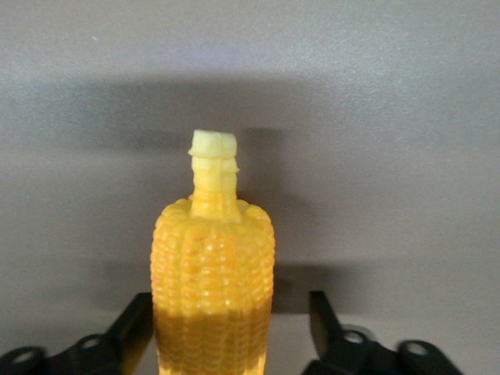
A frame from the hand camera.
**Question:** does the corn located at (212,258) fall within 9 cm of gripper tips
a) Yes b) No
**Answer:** a

